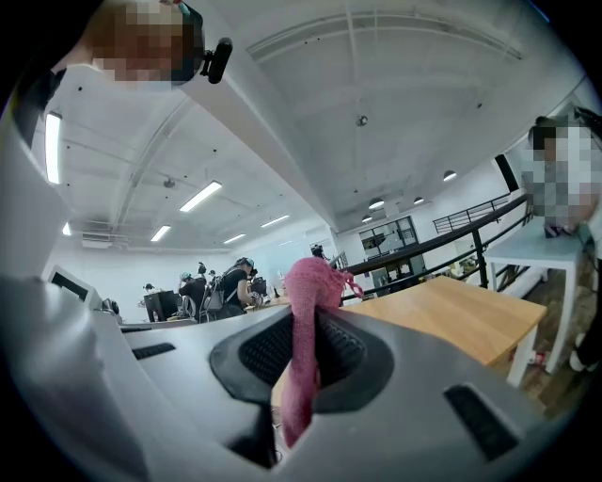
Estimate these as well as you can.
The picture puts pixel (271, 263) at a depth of five hundred fifty-nine centimetres.
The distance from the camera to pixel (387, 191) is five hundred thirty-one centimetres.
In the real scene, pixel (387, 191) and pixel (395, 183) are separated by fifty-eight centimetres, point to point.
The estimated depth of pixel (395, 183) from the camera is four hundred seventy-six centimetres.
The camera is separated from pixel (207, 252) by five hundred twenty-one centimetres.
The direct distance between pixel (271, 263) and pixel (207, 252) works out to two hundred seventy-six centimetres.
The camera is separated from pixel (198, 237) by four hundred ninety-two centimetres.
